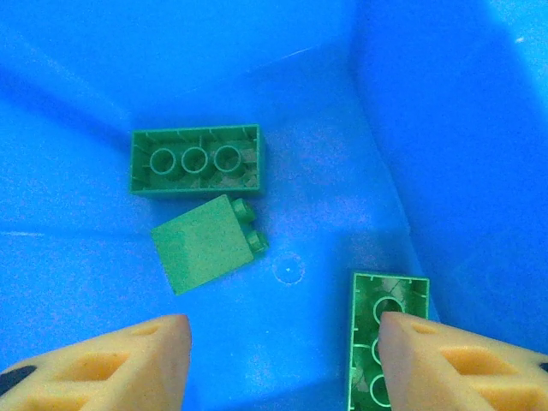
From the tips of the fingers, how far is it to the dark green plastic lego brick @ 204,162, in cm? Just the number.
10
